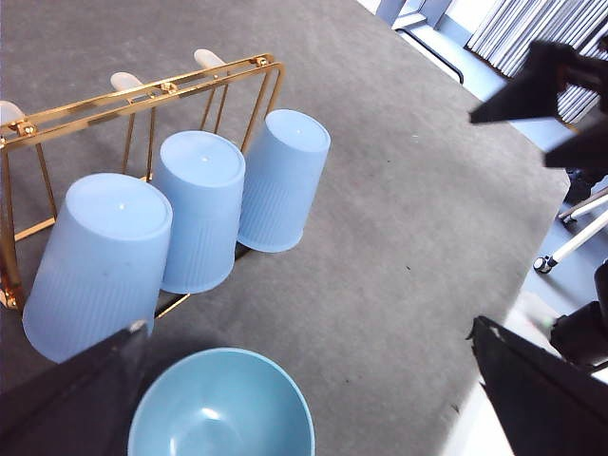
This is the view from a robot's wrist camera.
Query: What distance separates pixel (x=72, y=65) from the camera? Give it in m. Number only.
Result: 0.512
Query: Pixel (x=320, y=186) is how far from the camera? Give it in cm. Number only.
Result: 54.5
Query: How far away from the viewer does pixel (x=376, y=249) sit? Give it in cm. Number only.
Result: 51.6
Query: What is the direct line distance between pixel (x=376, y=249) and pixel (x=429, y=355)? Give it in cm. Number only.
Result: 13.4
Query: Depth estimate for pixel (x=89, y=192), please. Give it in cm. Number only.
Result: 24.6
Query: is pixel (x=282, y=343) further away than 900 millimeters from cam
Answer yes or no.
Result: no
